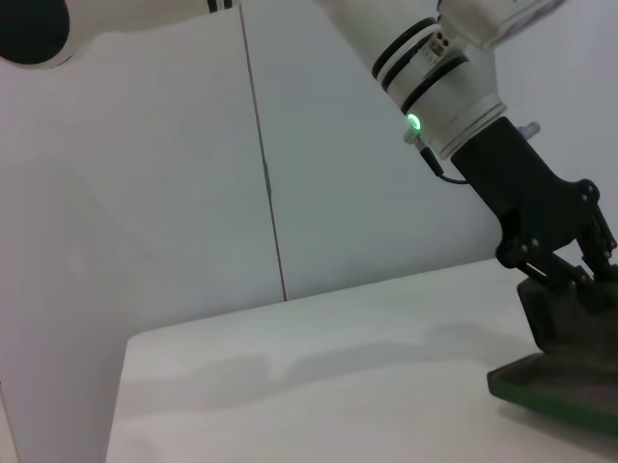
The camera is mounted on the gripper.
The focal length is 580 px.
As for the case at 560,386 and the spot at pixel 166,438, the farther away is the spot at pixel 166,438.
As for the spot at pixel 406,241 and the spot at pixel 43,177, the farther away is the spot at pixel 406,241.
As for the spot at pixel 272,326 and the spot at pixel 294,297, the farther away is the spot at pixel 294,297.
